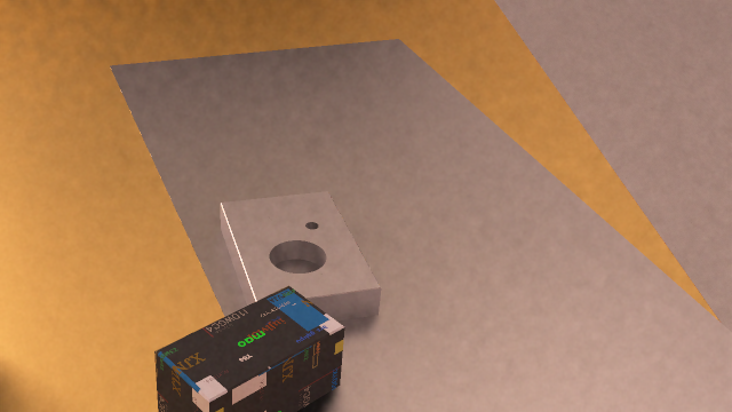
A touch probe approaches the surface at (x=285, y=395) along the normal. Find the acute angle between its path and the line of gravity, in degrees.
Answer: About 90°.
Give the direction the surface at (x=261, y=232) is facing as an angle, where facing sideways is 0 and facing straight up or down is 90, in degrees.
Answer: About 90°.
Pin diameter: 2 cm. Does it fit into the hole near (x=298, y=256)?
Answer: Yes.
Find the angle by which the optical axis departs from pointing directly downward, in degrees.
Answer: About 58°.
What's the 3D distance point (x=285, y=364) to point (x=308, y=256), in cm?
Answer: About 12 cm.
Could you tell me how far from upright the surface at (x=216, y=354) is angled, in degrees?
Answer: About 90°.
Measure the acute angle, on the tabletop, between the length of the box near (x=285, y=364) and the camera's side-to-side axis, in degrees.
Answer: About 44°.
